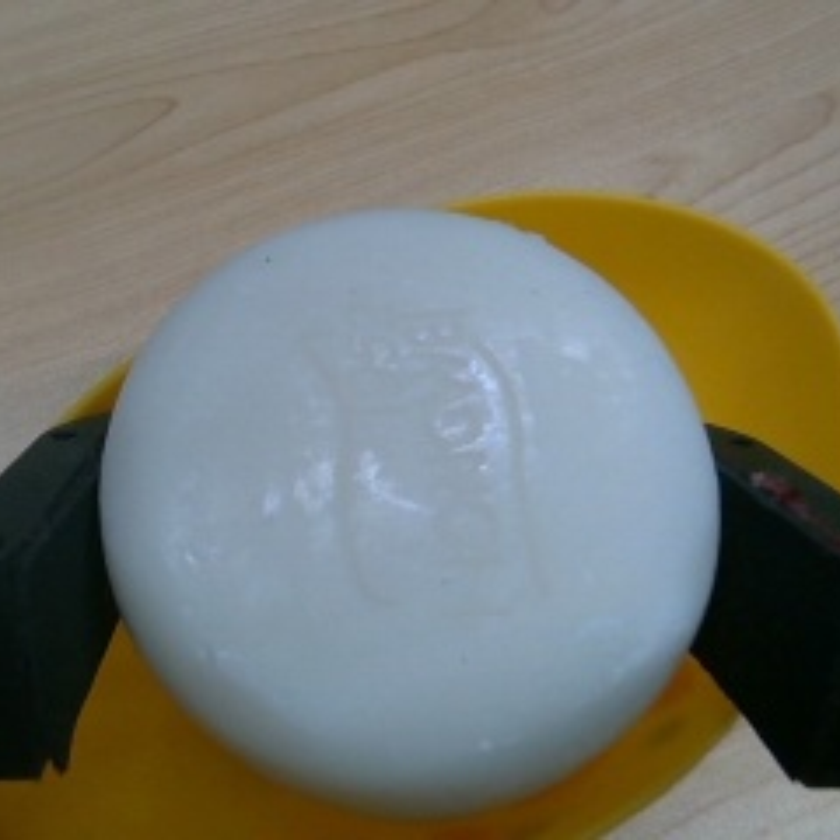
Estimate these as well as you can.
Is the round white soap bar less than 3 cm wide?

No

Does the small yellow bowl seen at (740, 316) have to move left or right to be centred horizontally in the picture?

left

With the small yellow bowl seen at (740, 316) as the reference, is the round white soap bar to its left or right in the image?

left

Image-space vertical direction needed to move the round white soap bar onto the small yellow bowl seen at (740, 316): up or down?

up

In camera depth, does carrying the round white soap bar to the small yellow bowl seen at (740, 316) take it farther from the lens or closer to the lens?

farther

